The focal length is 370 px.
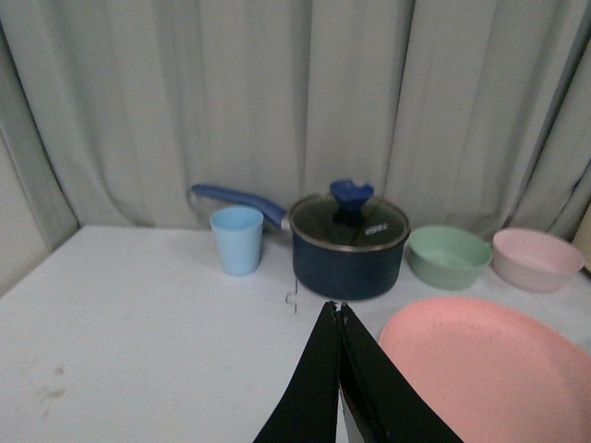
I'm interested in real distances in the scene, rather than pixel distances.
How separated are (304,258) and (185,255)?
0.213m

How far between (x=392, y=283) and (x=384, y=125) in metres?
0.228

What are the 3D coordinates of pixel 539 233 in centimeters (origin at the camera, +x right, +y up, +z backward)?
(39.7, -1.0, -59.4)

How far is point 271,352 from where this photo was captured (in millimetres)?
431

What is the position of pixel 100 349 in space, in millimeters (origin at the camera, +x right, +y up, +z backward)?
(-230, -144, -432)

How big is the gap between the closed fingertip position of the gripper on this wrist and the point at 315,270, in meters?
0.400

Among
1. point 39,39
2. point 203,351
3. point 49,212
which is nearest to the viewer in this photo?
point 203,351

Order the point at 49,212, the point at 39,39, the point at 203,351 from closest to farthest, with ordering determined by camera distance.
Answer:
the point at 203,351 → the point at 39,39 → the point at 49,212

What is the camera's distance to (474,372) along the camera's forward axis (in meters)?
0.397

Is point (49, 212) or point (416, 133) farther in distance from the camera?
point (49, 212)

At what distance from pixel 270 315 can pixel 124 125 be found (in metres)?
0.358

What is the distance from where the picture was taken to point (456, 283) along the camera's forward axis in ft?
1.722

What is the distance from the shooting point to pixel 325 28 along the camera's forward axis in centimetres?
45.9

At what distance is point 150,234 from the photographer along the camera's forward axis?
2.135ft

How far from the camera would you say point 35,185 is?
0.556 meters

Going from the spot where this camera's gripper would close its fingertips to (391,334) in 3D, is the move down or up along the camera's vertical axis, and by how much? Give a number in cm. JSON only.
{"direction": "down", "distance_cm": 10.0}

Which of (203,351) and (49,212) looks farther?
(49,212)

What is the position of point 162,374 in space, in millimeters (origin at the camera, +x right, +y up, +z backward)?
(-145, -161, -401)

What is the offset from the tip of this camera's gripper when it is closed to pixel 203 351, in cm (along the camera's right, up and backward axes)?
(-11.7, -12.4, -33.0)

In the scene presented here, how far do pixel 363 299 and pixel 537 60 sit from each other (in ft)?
1.287

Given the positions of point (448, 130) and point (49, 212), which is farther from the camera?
point (49, 212)

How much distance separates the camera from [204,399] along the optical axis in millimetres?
375

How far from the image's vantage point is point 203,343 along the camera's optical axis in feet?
1.449

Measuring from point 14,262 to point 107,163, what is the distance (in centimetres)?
19.7

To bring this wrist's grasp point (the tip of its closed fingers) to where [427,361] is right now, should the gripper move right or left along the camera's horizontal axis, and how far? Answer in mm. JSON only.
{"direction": "right", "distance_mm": 137}

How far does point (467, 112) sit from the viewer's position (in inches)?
19.94

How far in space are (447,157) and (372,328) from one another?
276 mm
